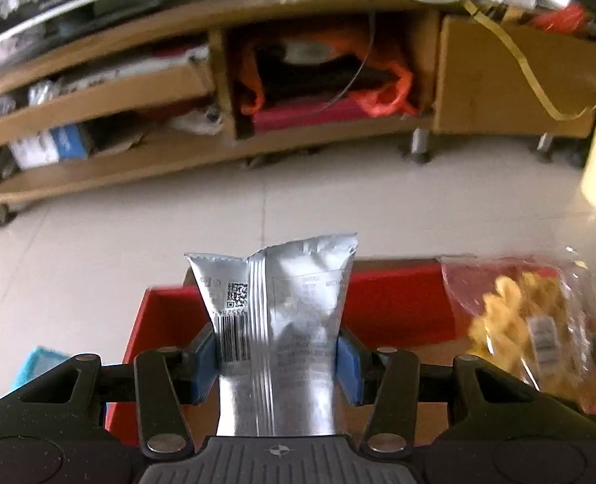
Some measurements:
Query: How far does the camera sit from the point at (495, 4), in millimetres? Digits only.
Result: 523
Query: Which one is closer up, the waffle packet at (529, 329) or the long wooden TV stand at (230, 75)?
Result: waffle packet
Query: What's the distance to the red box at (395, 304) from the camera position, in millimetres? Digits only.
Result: 230
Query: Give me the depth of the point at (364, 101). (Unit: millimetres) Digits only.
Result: 673
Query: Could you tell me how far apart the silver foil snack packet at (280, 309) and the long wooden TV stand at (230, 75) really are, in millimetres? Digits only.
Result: 614
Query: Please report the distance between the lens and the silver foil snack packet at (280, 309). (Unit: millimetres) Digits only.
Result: 118
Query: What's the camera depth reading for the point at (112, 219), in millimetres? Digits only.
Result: 770
